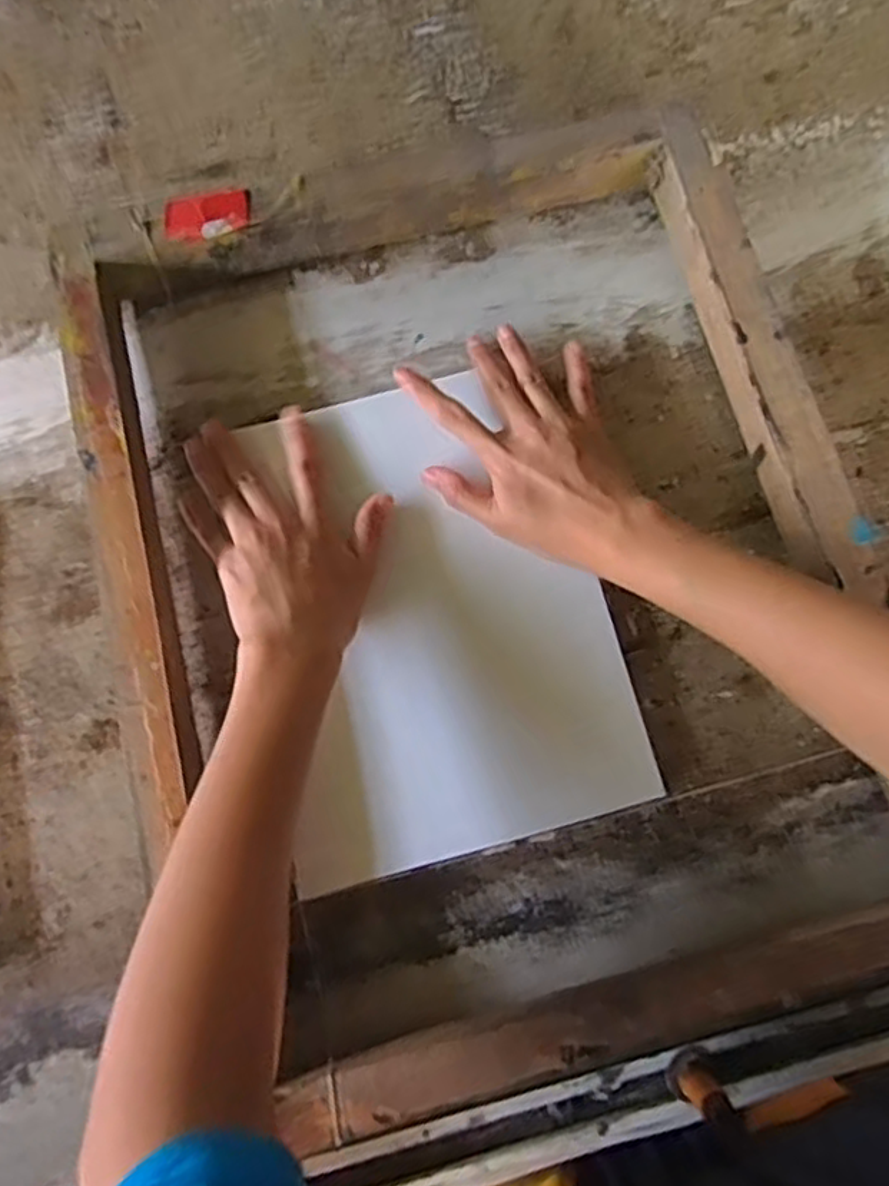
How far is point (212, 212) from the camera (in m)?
0.490
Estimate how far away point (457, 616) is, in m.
0.466
